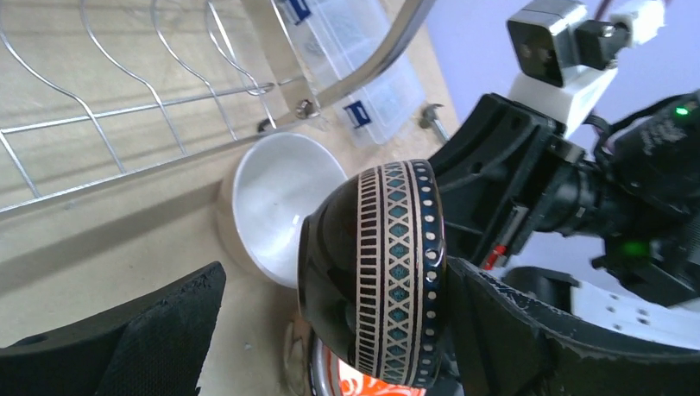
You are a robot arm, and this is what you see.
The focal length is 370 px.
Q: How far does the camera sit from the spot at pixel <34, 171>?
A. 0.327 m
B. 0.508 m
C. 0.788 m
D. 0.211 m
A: D
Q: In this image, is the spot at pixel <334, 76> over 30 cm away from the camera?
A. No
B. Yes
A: B
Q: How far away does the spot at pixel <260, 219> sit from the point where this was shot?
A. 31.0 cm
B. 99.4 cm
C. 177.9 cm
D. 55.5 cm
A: A
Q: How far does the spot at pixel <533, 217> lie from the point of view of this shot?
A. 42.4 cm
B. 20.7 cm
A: B
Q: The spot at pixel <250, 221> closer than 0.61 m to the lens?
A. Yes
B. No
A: A
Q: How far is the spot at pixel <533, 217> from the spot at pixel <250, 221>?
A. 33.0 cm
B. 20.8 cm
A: B
